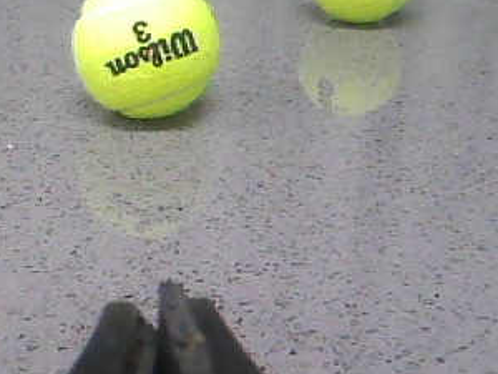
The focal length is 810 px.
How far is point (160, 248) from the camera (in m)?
0.28
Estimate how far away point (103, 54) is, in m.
0.35
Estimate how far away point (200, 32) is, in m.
0.36
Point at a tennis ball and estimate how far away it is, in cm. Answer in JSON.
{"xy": [146, 30], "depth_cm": 35.1}
